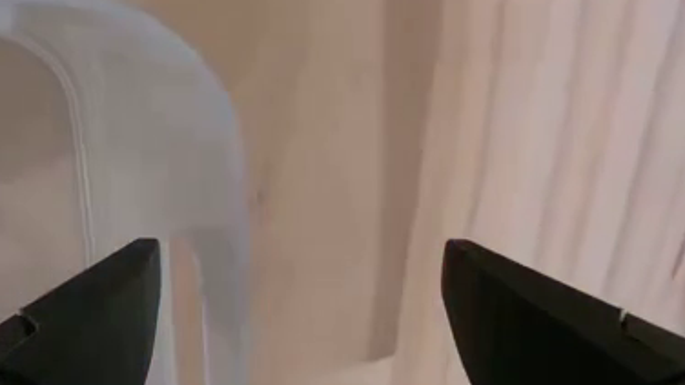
Operator: Tell me the distance between the camera and point 208,46. Reply in plain English.
Robot: 148 millimetres.
Operator: How far away from the viewer does point 460,81 sit? Reply in plain English.
Robot: I'd say 197 millimetres.
Operator: Give me the range from the camera to point 605,347. Reply in plain English.
Robot: It's roughly 73 millimetres from the lens.
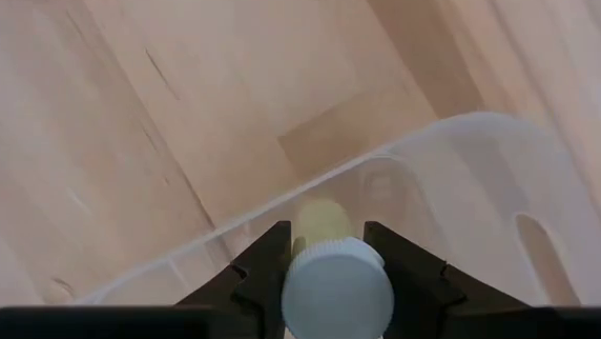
Operator: Tell me the distance between the camera and point 413,220. Reply in plain English.
Robot: 162 millimetres.
Operator: How far away from the viewer does point 127,34 sit? Reply in plain English.
Robot: I'd say 155 millimetres.
Operator: Give me the range from the camera to point 397,316. Reply in plain English.
Robot: It's roughly 79 millimetres from the lens.
